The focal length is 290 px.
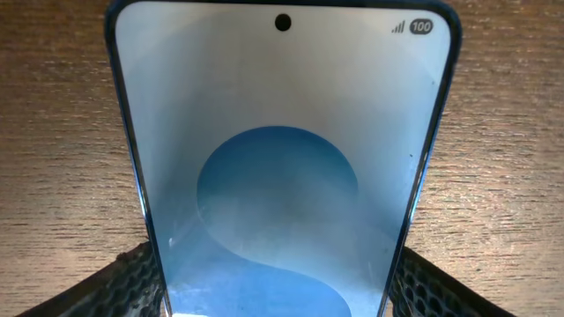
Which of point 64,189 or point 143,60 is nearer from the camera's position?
point 143,60

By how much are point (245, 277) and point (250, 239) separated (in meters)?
0.02

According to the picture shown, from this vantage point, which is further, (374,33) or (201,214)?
(201,214)

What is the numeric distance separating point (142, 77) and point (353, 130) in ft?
0.17

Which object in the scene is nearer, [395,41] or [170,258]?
[395,41]

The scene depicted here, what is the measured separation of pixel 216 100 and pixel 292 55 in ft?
0.07

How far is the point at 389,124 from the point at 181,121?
50 mm

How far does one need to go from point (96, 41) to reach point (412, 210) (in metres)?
0.09

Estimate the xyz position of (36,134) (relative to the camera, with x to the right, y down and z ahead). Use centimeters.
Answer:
(-6.9, -0.7, 7.9)

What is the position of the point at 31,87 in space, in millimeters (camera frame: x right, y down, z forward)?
(-65, -19, 73)

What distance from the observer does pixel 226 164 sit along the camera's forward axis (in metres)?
0.07

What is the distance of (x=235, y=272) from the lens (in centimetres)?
9.0

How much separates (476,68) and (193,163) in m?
0.08

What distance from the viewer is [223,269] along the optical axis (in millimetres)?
90

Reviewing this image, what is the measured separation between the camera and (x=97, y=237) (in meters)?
0.10

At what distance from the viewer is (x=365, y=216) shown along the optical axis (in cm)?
8.1

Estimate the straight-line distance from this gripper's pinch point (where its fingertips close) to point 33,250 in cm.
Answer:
8.5

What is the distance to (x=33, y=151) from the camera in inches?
3.20

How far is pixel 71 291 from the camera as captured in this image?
6.1 centimetres

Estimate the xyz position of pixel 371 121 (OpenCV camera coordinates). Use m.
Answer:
(0.021, -0.009, 0.069)

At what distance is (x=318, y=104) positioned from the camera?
67 millimetres

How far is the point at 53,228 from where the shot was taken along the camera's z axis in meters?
0.09

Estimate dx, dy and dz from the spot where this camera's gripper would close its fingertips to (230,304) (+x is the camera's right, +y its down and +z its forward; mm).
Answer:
(-17, 15, 0)

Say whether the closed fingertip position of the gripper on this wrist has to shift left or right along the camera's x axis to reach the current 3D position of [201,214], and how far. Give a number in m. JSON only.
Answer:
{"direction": "left", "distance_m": 0.022}
